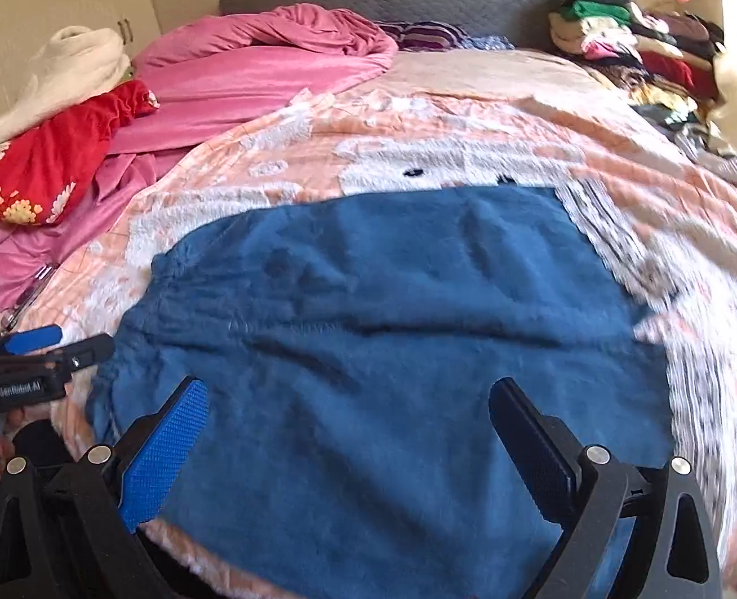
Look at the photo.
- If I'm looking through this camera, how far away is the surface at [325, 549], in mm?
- 154 mm
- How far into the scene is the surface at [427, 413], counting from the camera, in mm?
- 196 mm
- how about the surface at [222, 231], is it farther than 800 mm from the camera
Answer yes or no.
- no
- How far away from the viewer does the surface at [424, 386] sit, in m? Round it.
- 0.20 m
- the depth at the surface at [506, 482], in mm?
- 165 mm
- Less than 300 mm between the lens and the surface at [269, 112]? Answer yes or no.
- no
